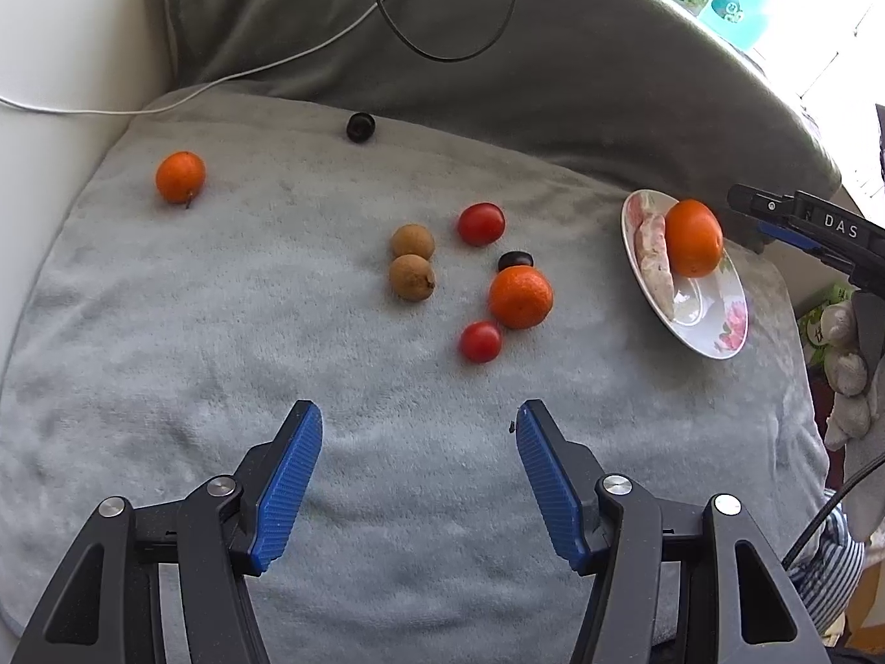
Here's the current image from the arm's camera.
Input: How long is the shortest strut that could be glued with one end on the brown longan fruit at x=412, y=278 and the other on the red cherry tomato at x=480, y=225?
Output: Around 4.5 cm
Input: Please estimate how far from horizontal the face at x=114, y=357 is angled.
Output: Around 0°
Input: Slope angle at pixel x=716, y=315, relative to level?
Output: Around 31°
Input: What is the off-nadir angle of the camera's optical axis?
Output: Around 29°
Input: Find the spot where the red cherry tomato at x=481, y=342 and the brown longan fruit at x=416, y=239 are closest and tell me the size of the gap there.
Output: Around 5.4 cm
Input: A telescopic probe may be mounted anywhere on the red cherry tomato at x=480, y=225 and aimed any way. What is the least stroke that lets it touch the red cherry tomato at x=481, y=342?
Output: Around 6.6 cm
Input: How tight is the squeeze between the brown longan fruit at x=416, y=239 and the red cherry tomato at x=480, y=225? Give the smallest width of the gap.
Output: Around 2.6 cm
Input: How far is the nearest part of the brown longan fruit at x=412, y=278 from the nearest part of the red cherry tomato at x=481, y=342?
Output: Around 3.1 cm
